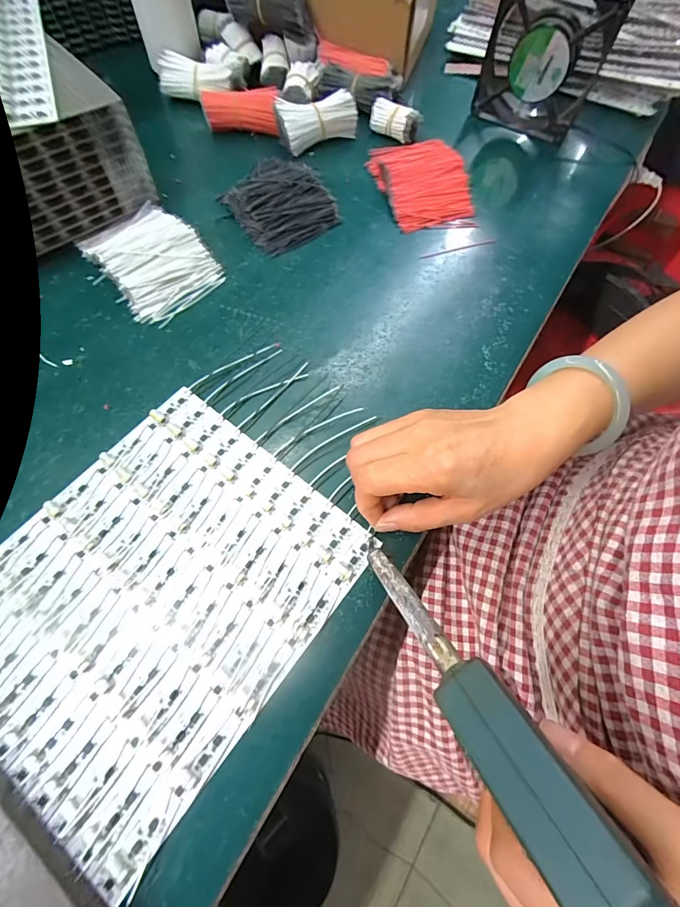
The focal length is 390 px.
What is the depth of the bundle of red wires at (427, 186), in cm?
41.4
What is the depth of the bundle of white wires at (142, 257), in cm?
35.1
